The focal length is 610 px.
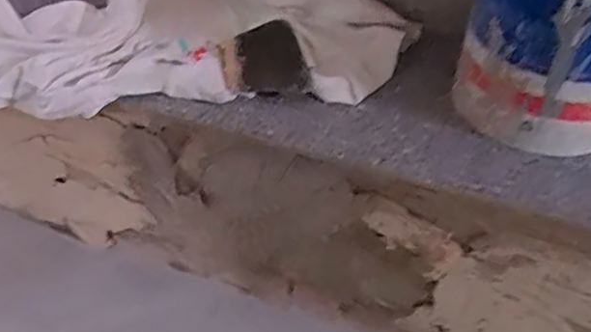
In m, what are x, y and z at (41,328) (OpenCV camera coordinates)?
(-0.352, 0.225, 0.844)

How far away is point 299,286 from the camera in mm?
753

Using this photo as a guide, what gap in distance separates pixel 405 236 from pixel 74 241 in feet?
1.58

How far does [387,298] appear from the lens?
27.63 inches

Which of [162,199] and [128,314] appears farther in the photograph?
[128,314]

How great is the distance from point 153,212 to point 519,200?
436mm

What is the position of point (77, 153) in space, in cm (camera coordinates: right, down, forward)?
(-26.5, -1.5, 73.5)

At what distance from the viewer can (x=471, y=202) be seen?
0.55 meters

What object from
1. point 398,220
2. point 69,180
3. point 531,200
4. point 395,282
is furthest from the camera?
point 69,180

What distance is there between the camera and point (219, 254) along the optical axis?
773 millimetres

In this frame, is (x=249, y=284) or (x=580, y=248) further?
(x=249, y=284)

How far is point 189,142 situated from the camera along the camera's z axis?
646mm

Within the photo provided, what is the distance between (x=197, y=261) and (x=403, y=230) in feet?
0.98

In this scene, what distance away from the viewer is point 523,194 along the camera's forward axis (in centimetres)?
54.5

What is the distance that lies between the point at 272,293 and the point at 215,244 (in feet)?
0.32

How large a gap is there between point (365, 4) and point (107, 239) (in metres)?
0.47

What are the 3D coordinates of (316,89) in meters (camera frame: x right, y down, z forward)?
(0.022, -0.083, 0.653)

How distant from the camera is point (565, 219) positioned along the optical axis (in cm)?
52.4

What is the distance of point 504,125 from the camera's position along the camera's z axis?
59.8 centimetres

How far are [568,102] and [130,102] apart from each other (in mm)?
426

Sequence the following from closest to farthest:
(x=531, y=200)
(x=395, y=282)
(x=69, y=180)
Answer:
(x=531, y=200)
(x=395, y=282)
(x=69, y=180)

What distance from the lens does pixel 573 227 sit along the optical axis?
1.716ft

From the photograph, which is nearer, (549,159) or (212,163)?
(549,159)
